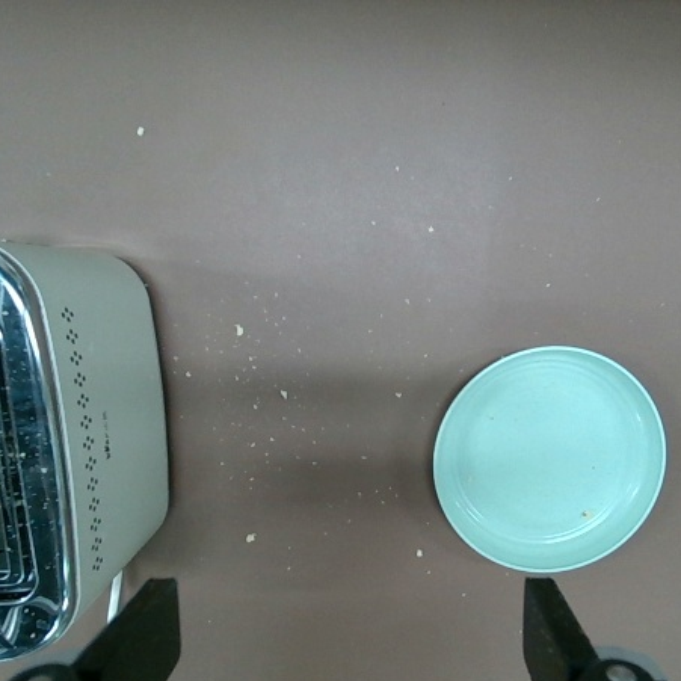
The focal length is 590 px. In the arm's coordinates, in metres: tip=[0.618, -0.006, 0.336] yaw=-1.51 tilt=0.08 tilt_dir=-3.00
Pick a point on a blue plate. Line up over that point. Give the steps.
Blue plate: pixel (551, 459)
Where the gripper would land: (375, 374)
Gap right in the image ≈ 0.152 m
Gap up in the image ≈ -0.079 m
Image right, in the arm's axes = (cos(yaw), sin(yaw)) = (cos(-1.51), sin(-1.51)) = (0.061, -0.998)
Image up, in the arm's axes = (-sin(yaw), cos(yaw)) = (0.998, 0.061)
Move = gap right × image right + gap up × image up = 0.152 × (0.061, -0.998) + (-0.079) × (0.998, 0.061) = (-0.070, -0.157) m
Goal = tip + move = (0.618, -0.006) + (-0.070, -0.157) = (0.548, -0.163) m
Length of the move = √((-0.070)² + (-0.157)²) = 0.172 m
Already lined up (within 0.02 m)? 0.172 ≥ 0.02, so no
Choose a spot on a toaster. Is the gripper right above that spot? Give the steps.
Toaster: pixel (33, 429)
Where the gripper would land: (375, 374)
Gap right in the image ≈ -0.183 m
Gap up in the image ≈ 0.007 m (measured parallel to the ground, though from here the point appears below the landing spot)
Image right, in the arm's axes = (cos(yaw), sin(yaw)) = (cos(-1.51), sin(-1.51)) = (0.061, -0.998)
Image up, in the arm's axes = (-sin(yaw), cos(yaw)) = (0.998, 0.061)
Move = gap right × image right + gap up × image up = -0.183 × (0.061, -0.998) + 0.007 × (0.998, 0.061) = (-0.004, 0.183) m
Goal = tip + move = (0.618, -0.006) + (-0.004, 0.183) = (0.614, 0.177) m
Length of the move = √((-0.004)² + 0.183²) = 0.183 m
Lined up (within 0.02 m)? 0.183 ≥ 0.02, so no
